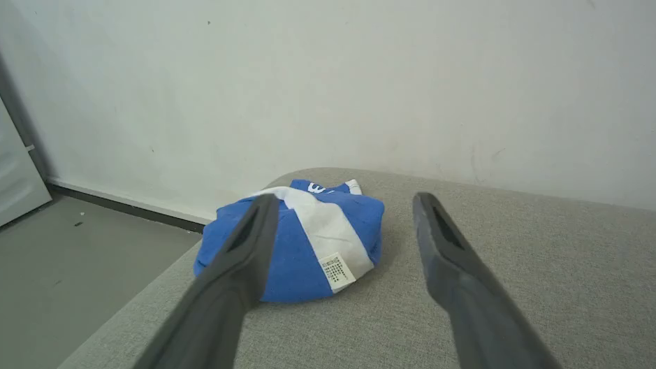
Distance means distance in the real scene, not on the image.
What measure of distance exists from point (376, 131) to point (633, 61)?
1.253 feet

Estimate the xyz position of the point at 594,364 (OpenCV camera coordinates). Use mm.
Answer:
(172, 118, 213)

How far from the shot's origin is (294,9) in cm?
53.8

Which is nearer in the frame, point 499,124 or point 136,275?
point 499,124

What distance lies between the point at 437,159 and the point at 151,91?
651 millimetres

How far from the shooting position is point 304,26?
0.55 m

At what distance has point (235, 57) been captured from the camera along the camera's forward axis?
643 millimetres

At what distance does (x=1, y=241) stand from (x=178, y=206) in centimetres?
68.2

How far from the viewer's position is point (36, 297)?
0.92 meters

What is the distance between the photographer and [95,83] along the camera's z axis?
86.9 centimetres

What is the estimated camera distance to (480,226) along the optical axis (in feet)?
1.15

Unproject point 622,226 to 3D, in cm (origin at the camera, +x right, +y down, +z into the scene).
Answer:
(28.7, 4.2, 30.8)

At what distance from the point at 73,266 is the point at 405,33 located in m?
1.08

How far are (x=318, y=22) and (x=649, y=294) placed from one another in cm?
52.3

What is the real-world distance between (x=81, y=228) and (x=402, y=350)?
4.123 ft

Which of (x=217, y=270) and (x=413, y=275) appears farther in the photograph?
(x=413, y=275)

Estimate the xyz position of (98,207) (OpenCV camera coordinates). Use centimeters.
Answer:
(-80.7, 7.8, 128.0)

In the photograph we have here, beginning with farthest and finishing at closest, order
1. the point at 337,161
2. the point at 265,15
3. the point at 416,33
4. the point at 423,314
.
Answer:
the point at 337,161, the point at 265,15, the point at 416,33, the point at 423,314

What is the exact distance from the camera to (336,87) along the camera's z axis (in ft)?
1.93

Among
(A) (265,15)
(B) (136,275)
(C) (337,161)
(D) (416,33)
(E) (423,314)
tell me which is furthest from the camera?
(B) (136,275)

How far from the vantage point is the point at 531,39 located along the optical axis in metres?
0.42

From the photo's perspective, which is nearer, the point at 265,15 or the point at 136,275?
the point at 265,15

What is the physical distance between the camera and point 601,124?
1.452 ft
